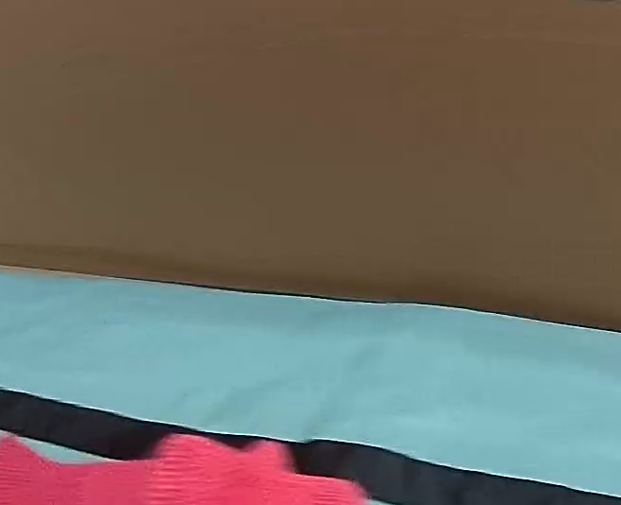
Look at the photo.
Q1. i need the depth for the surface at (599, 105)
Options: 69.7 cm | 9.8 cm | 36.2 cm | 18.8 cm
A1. 36.2 cm

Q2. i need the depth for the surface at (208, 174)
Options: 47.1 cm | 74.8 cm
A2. 47.1 cm

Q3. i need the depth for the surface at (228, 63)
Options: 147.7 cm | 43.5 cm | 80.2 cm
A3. 43.5 cm

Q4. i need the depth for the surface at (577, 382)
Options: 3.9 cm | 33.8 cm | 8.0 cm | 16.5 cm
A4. 33.8 cm

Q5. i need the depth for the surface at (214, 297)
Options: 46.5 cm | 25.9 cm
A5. 46.5 cm

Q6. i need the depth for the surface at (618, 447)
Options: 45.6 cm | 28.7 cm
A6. 28.7 cm

